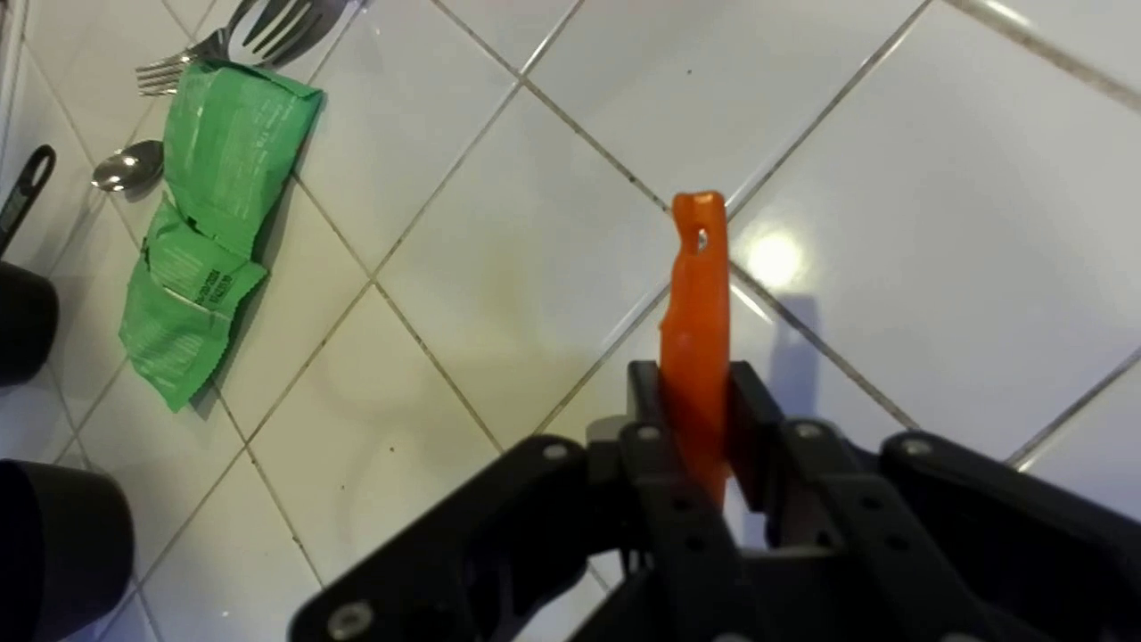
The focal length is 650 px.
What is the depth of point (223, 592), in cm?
32.7
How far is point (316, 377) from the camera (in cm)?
31.6
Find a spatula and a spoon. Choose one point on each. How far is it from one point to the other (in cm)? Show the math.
Spatula: pixel (698, 303), depth ~ 15.4 cm
Spoon: pixel (129, 167), depth ~ 38.3 cm
Difference across the image ~ 30.3 cm
Depth difference = 38.3 - 15.4 = 22.9 cm
Distance = sqrt(difference across the image**2 + depth difference**2) = sqrt(30.3**2 + 22.9**2) = 38.0 cm
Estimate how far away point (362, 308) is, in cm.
30.7
